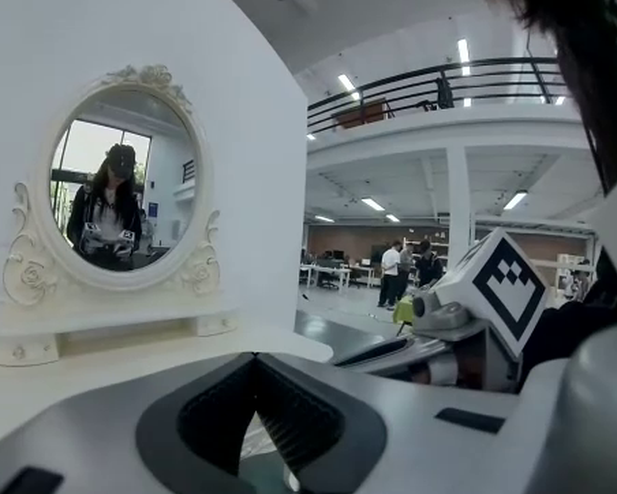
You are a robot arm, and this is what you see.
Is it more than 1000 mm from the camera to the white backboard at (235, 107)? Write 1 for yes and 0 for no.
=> 0
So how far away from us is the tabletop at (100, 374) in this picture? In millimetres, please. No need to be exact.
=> 244 mm.
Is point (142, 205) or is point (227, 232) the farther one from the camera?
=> Point (227, 232).
